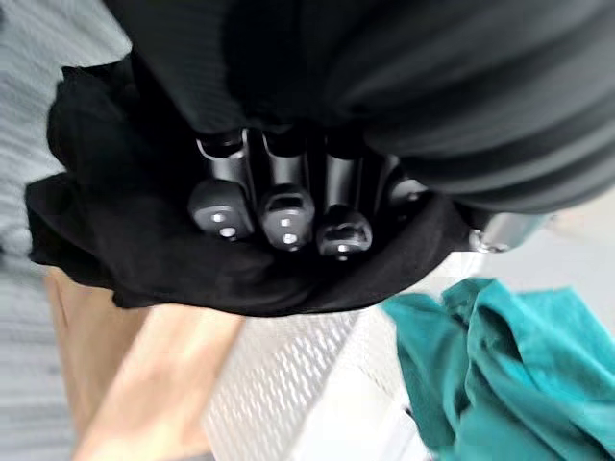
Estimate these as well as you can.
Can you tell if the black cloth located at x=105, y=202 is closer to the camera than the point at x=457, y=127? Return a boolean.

false

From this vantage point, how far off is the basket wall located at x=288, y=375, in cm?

approx. 24.6cm

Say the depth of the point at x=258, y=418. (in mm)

approx. 254mm

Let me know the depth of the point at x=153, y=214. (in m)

approx. 0.086m

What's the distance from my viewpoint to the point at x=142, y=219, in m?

approx. 0.086m

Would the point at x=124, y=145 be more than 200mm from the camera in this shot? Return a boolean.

false

